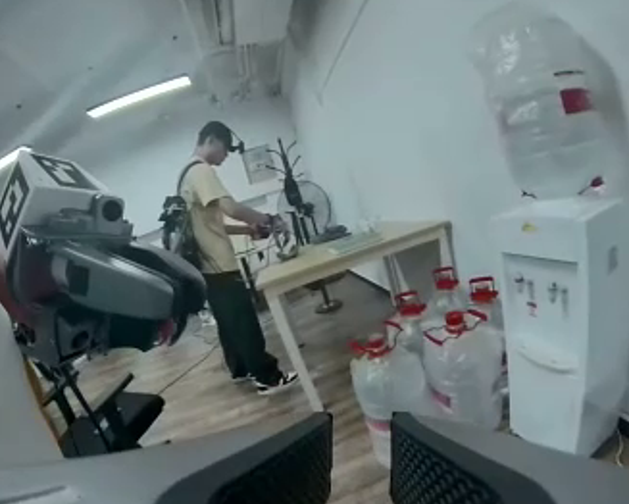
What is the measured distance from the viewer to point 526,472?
0.049 m

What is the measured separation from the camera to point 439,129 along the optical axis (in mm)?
1269

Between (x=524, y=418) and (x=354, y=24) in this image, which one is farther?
(x=354, y=24)

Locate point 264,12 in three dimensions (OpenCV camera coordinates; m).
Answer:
(-0.573, -2.426, 2.546)

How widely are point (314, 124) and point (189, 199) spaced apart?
2215 millimetres

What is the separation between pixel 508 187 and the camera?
0.942 metres

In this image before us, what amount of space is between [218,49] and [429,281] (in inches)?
144.37

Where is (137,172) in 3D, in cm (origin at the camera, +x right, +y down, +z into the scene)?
(-275.3, -124.7, 422.6)

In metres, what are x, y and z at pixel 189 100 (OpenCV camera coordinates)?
(-2.005, -2.373, 4.278)

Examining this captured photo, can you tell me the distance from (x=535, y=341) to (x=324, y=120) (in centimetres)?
287.0

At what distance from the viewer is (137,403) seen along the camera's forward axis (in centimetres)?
108.1

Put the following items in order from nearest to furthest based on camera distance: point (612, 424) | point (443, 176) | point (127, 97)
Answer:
point (612, 424) < point (443, 176) < point (127, 97)

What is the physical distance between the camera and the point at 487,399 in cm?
83.0

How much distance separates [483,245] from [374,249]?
508 millimetres

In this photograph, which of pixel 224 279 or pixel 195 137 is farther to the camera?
pixel 195 137

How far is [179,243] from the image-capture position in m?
1.560

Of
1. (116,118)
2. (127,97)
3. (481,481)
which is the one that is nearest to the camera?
(481,481)

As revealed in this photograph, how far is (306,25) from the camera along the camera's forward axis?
266.0 centimetres

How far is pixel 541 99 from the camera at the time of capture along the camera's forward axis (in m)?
0.502

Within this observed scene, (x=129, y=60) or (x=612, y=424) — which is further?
(x=129, y=60)

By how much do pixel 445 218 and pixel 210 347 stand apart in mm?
2431

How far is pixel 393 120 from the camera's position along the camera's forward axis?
167.1 centimetres

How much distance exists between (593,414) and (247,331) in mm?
1618
